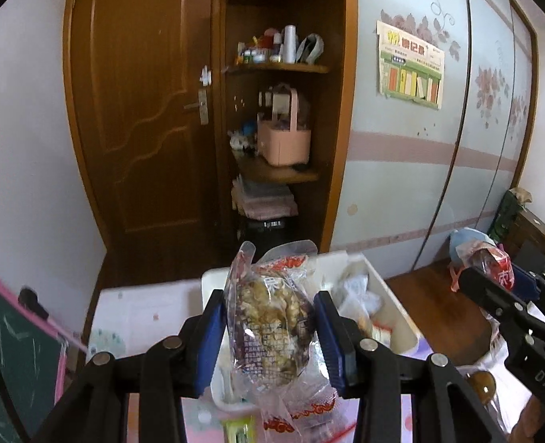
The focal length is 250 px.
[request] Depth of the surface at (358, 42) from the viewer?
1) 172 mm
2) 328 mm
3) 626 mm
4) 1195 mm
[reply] 3)
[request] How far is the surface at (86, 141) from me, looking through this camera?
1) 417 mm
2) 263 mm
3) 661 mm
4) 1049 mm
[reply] 4)
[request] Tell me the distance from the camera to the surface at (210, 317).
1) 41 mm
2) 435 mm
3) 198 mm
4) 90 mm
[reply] 4)
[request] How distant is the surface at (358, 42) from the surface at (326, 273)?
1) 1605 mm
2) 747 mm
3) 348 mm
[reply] 2)
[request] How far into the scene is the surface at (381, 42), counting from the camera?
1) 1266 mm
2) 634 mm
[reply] 2)
